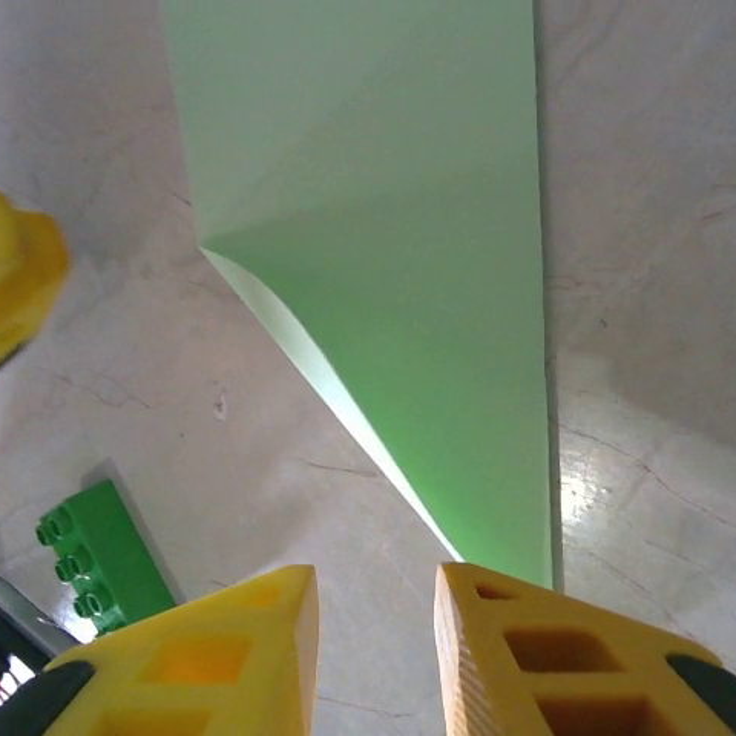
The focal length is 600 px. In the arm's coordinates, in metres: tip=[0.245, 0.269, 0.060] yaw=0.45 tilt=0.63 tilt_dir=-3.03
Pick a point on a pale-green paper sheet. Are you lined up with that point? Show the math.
Pale-green paper sheet: at (361, 131)
Spot straight below the gripper: (502, 478)
Gap right in the picture: about -0.035 m
Gap up in the picture: about 0.073 m
Picture right, in the arm's axes = (cos(yaw), sin(yaw)) = (cos(0.45), sin(0.45)) = (0.900, 0.435)
Picture up, in the arm's axes = (-sin(yaw), cos(yaw)) = (-0.435, 0.900)
Move = gap right * picture right + gap up * picture up = -0.035 * (0.900, 0.435) + 0.073 * (-0.435, 0.900) = (-0.063, 0.050) m
Goal = tip + move = (0.245, 0.269) + (-0.063, 0.050) = (0.182, 0.319) m
Length of the move = sqrt((-0.063)^2 + 0.050^2) = 0.080 m
Lined up (within 0.02 m)? 0.080 >= 0.02, so no
